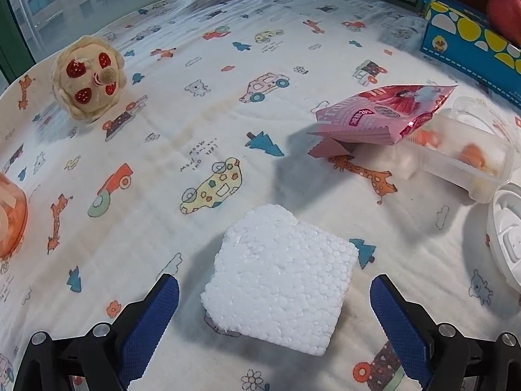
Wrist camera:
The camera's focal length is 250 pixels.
In reality, the white foam block is 61 mm wide.
From the viewpoint of this photo, the printed cloth is 193 mm away.
The camera's distance to the white foam block comes out to 107 mm.
